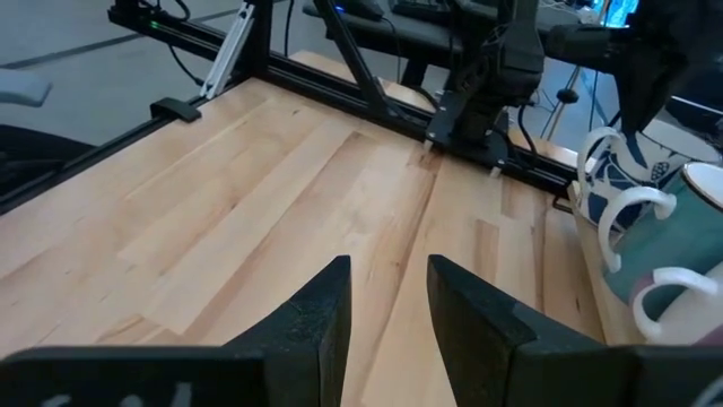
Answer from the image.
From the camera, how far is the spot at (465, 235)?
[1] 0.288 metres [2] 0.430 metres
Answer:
2
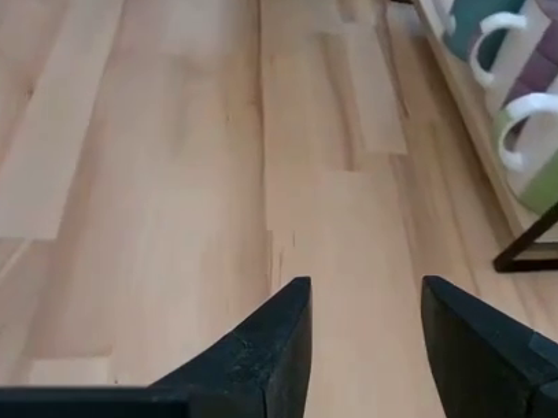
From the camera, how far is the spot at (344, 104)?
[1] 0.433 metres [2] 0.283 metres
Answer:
1
